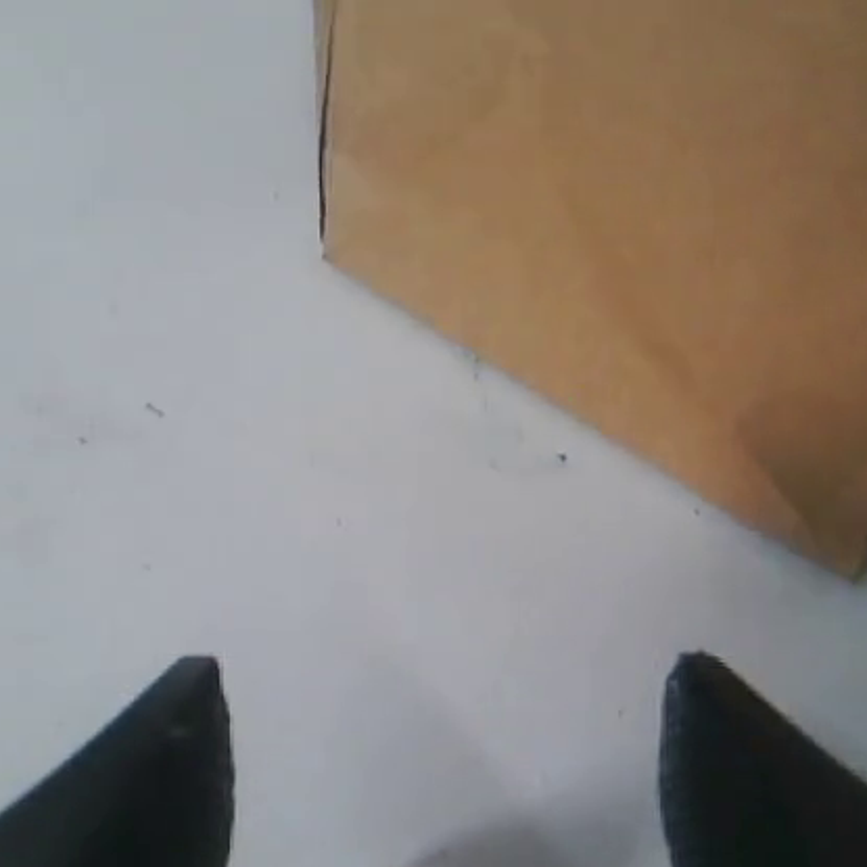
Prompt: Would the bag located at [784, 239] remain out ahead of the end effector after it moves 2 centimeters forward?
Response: yep

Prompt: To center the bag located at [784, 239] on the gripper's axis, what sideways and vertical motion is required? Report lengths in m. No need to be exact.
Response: 0.05 meters to the right, 0.05 meters up

